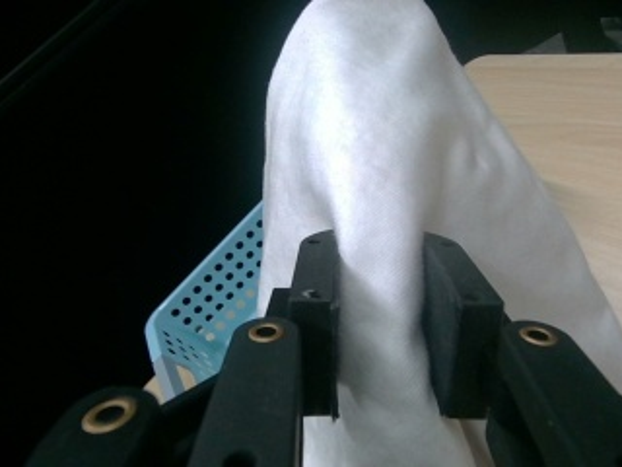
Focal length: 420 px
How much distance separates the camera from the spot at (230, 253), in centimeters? 44 centimetres
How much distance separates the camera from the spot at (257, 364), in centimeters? 6 centimetres
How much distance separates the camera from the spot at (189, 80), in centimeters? 92 centimetres
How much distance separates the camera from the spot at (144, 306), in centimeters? 106 centimetres
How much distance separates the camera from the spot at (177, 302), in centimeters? 42 centimetres
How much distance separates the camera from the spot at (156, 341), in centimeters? 38 centimetres
